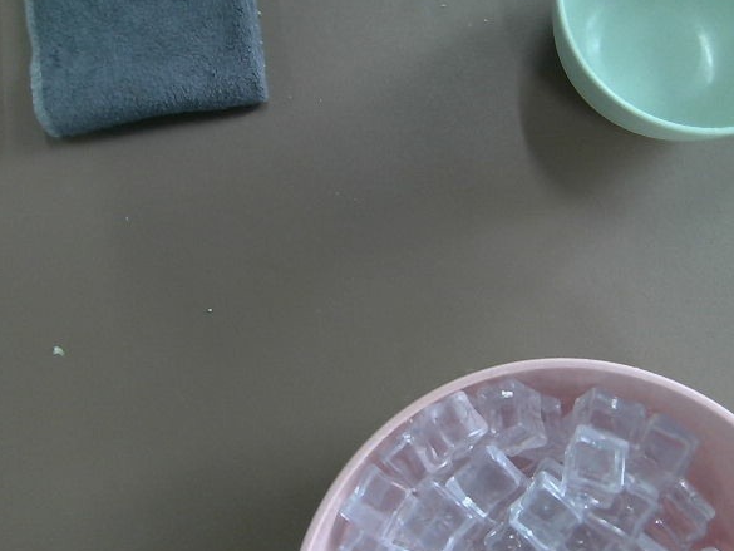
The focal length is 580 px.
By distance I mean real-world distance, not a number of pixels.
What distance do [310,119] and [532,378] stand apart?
0.186 meters

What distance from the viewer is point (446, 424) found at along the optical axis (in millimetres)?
235

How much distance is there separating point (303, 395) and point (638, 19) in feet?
0.890

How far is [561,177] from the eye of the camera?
0.314 meters

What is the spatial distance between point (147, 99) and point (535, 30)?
8.48 inches

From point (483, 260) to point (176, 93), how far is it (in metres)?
0.187

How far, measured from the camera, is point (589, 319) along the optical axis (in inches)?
12.03

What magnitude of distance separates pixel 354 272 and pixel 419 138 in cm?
8.2

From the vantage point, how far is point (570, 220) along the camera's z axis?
0.311 metres

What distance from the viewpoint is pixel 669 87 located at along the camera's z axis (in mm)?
309

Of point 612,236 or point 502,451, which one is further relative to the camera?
point 612,236

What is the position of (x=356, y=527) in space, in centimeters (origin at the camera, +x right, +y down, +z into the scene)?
(-0.4, 10.6, 24.5)

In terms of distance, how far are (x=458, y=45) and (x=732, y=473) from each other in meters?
0.247

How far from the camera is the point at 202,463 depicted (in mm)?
305

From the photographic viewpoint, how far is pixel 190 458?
12.02 inches

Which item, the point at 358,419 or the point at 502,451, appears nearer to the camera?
the point at 502,451

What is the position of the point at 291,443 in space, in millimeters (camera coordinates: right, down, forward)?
(-39, 88, 304)

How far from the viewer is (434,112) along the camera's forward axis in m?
0.320

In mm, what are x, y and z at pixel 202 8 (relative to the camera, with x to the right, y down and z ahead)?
(-90, -146, 318)

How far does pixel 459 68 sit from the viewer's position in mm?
322

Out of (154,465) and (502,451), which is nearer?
(502,451)
